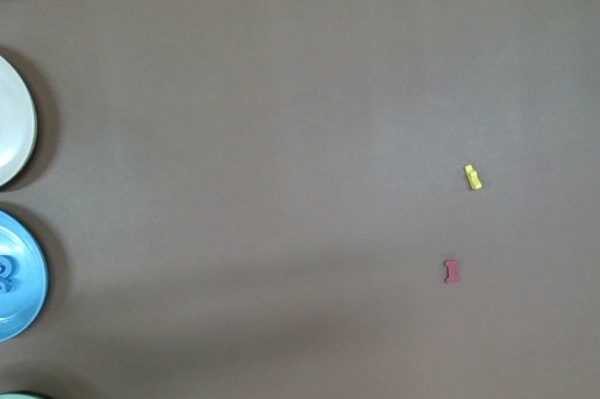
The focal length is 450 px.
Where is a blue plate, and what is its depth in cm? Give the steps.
Pixel: (20, 267)
Endpoints: (20, 223), (20, 332)
Size in pixels = 332 - 223 = 109 px
Real size ~ 15.4 cm
Distance = focal length * real size / size in pixels = 450 * 15.4 / 109 = 63.6 cm
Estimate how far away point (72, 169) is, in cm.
61.1
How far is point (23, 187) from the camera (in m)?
0.62
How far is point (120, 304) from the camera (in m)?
0.64
